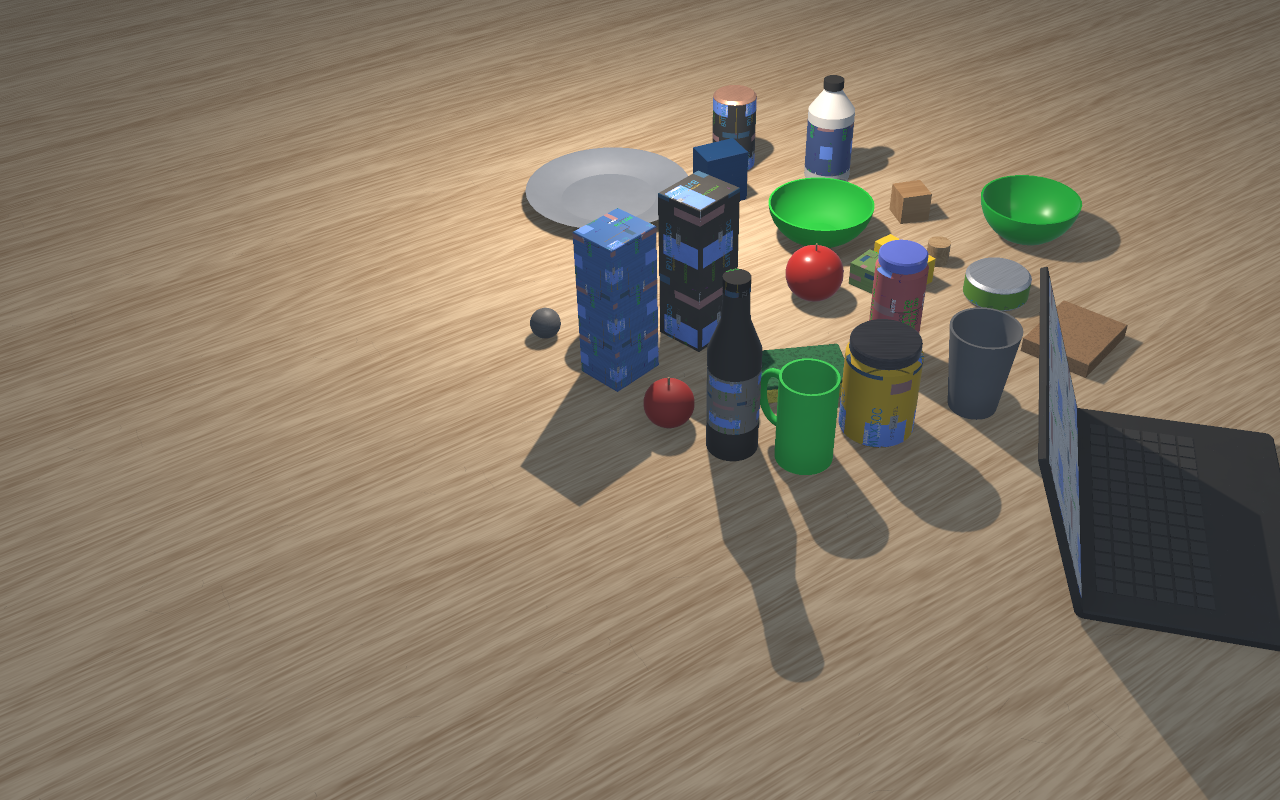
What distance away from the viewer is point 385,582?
1.279 metres

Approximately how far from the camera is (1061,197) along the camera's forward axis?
1.772 metres

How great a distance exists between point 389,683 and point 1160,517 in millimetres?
811

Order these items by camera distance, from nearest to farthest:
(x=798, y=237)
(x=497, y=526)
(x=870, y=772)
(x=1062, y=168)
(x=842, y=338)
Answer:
(x=870, y=772)
(x=497, y=526)
(x=842, y=338)
(x=798, y=237)
(x=1062, y=168)

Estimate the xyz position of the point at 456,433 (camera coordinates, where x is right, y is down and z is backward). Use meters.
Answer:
(-0.216, 0.039, -1.461)

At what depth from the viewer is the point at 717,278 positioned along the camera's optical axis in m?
1.532

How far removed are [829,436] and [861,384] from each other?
6.8 centimetres

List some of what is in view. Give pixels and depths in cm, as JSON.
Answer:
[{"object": "bowl", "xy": [1029, 207], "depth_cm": 179.9}]

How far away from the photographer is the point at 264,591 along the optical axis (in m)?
1.273

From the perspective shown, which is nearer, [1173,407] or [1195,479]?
[1195,479]

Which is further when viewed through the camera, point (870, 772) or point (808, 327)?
point (808, 327)

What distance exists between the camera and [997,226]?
67.88 inches

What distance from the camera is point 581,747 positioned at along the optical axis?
1.117 meters

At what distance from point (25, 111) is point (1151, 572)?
1954 millimetres

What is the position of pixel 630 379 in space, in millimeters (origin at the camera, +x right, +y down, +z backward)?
(-12, -25, -1522)

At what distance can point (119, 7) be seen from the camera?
2531 millimetres

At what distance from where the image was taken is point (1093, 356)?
151.3 cm

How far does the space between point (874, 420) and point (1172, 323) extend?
0.486m
